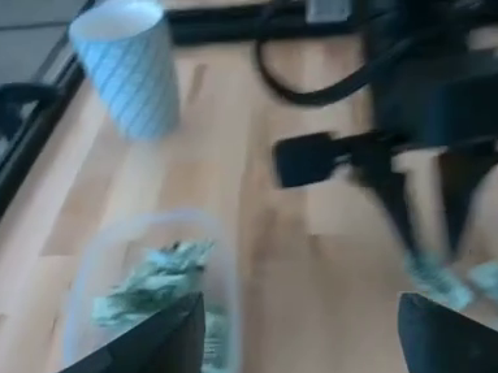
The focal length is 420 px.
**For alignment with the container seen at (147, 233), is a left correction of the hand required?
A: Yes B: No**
A: Yes

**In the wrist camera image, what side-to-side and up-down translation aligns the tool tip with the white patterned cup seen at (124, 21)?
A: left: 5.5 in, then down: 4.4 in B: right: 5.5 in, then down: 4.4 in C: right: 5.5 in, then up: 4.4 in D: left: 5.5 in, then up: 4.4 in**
D: left: 5.5 in, then up: 4.4 in

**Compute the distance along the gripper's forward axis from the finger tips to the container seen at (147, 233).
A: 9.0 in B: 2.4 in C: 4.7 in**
A: 9.0 in

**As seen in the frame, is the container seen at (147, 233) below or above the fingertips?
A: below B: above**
B: above

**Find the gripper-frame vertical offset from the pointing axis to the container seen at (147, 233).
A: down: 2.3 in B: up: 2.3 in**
A: down: 2.3 in

